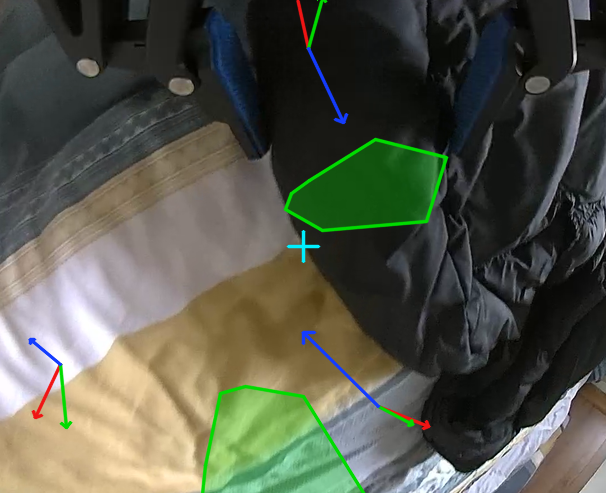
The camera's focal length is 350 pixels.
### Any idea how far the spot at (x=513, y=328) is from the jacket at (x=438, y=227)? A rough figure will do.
roughly 8 inches

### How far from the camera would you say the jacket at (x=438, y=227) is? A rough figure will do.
roughly 5 inches

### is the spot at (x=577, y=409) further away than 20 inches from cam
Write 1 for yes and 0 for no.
1

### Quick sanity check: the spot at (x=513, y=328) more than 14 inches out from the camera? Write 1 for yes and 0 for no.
0

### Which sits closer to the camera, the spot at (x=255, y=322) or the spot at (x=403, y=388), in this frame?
the spot at (x=255, y=322)

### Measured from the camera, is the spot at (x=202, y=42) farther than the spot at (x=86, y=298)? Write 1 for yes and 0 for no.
0

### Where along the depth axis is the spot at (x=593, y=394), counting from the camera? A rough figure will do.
roughly 54 inches

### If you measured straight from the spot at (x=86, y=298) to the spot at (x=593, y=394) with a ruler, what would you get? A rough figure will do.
roughly 93 inches

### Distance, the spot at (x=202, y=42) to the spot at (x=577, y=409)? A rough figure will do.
roughly 91 inches

